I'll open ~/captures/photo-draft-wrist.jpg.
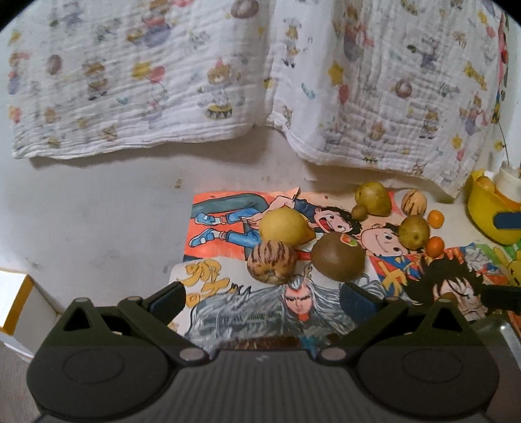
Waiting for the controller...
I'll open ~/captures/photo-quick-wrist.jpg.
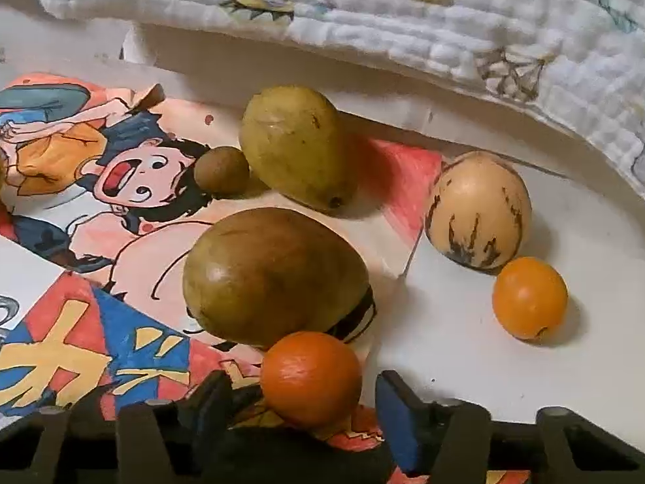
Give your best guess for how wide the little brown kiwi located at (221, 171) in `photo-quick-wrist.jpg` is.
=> 0.03 m
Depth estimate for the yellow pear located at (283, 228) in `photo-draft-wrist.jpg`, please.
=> 0.27 m
